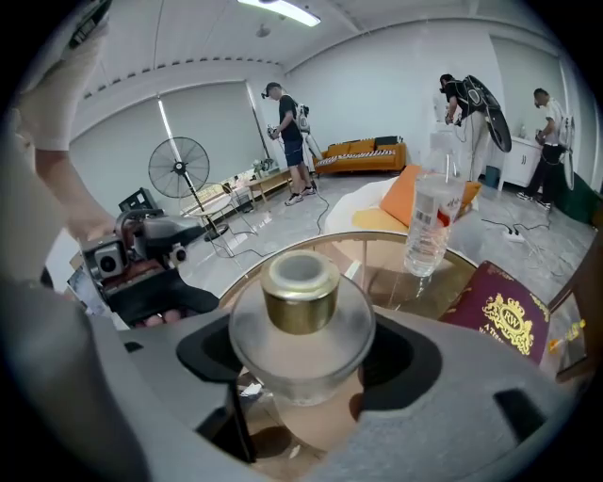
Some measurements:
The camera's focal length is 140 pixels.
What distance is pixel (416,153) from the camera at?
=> 76.1 inches.
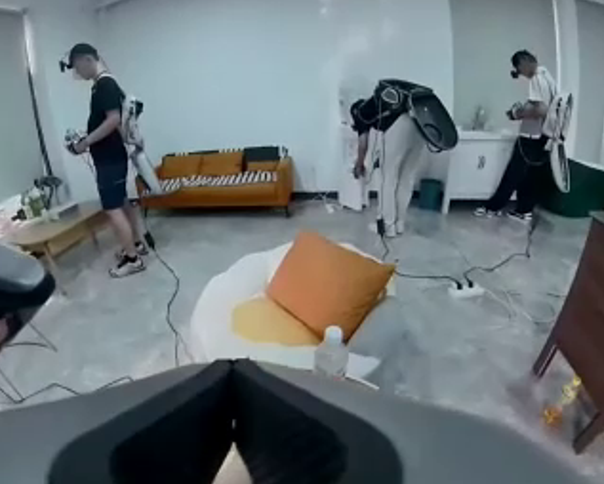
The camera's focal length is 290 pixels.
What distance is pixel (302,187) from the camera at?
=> 136.6 inches.
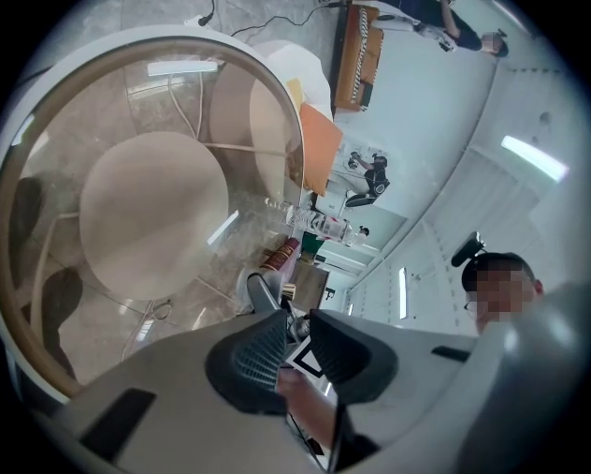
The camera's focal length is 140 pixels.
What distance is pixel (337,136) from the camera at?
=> 34.8 inches.
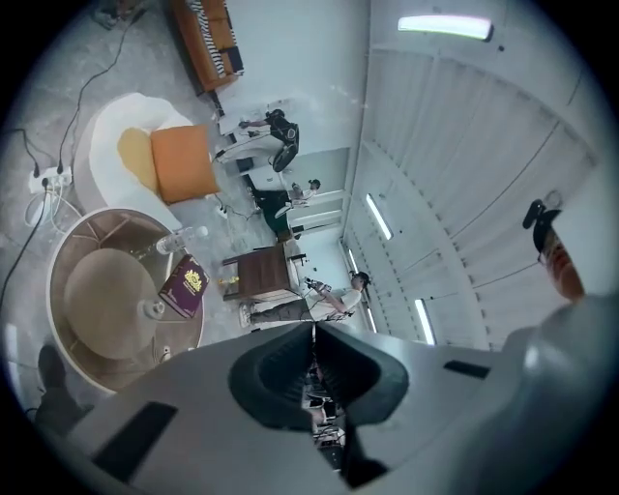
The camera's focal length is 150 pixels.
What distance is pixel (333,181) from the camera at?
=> 158.6 inches.
